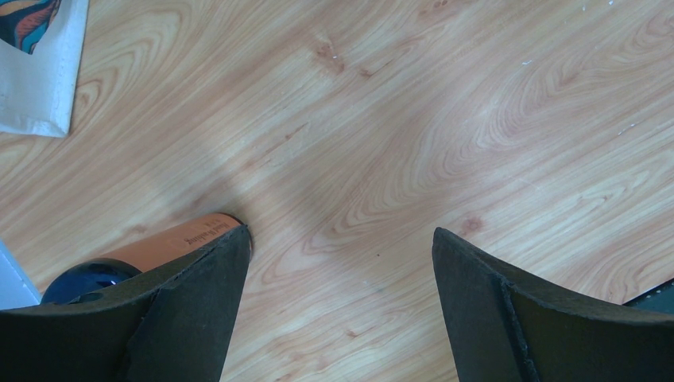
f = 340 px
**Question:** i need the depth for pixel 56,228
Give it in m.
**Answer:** 0.293 m

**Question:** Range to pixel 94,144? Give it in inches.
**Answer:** 11.1 in

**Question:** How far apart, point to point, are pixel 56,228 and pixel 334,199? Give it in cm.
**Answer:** 24.2 cm

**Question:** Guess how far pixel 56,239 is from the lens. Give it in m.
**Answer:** 0.294 m

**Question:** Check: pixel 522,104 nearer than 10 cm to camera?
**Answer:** no

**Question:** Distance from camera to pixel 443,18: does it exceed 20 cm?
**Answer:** yes

